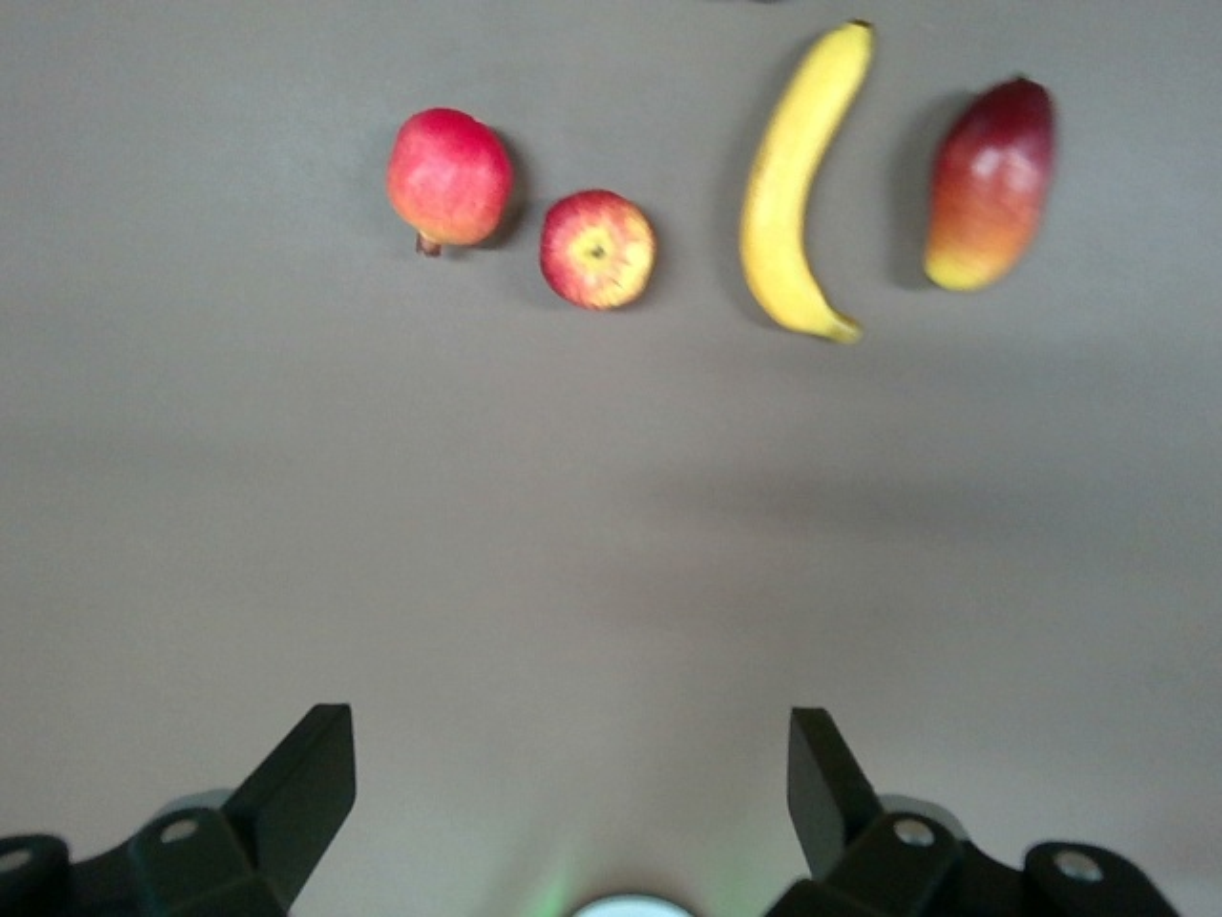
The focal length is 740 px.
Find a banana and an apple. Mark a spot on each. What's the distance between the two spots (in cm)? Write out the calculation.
Banana: at (816, 100), depth ≈ 43.8 cm
Apple: at (596, 243), depth ≈ 44.4 cm
Offset across the image ≈ 15.6 cm
Depth offset = 44.4 - 43.8 = 0.6 cm
Total distance = √(offset across the image² + depth offset²) = √(15.6² + 0.6²) = 15.6 cm
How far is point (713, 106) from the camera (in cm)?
47.8
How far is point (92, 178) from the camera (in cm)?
51.2
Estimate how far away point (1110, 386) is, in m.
0.511
